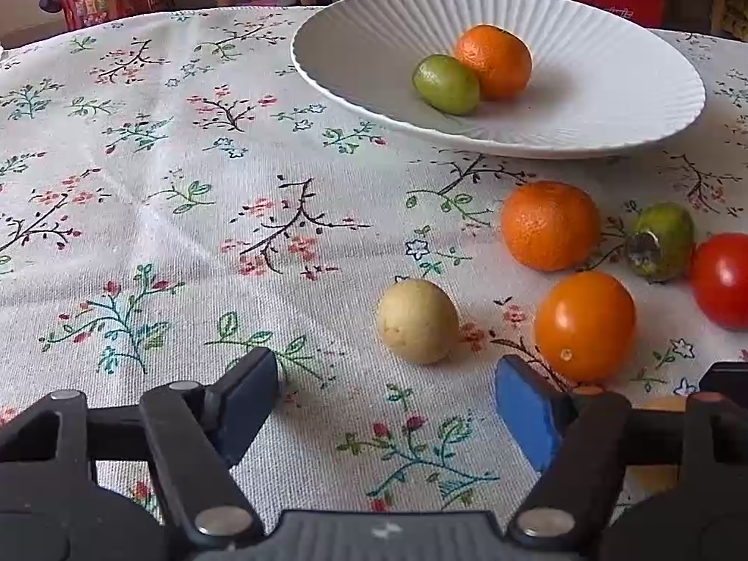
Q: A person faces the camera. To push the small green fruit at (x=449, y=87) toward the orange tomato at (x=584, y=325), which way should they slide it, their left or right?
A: left
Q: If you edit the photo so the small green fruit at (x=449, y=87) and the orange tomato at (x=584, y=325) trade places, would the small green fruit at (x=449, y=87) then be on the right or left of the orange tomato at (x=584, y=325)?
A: right
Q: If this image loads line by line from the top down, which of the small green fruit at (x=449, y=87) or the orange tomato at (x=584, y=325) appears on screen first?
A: the small green fruit
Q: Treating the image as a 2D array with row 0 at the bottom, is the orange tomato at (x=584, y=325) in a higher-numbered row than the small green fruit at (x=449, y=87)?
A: no
